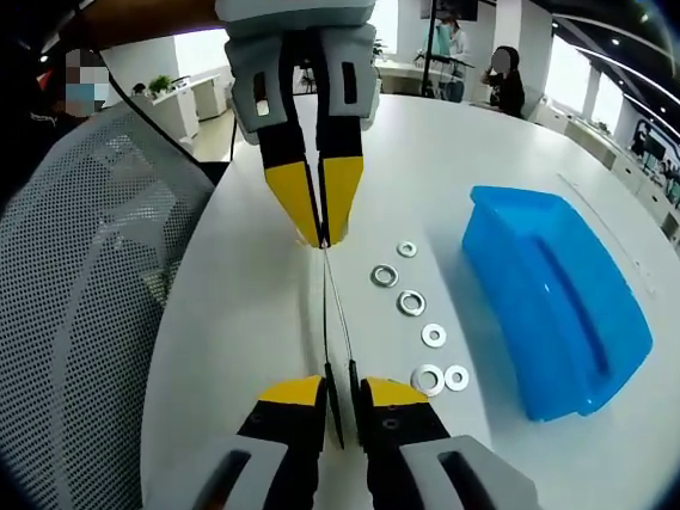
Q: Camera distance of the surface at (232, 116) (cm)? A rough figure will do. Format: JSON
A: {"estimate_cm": 319}
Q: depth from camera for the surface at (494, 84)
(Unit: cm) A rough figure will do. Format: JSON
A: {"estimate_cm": 147}
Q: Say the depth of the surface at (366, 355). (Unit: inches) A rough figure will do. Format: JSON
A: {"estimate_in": 5}
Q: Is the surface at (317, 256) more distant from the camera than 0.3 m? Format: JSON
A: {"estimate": false}
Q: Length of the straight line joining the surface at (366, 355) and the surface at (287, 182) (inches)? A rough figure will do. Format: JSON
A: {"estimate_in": 4}
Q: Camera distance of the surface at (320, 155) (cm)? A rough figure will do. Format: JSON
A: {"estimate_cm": 12}
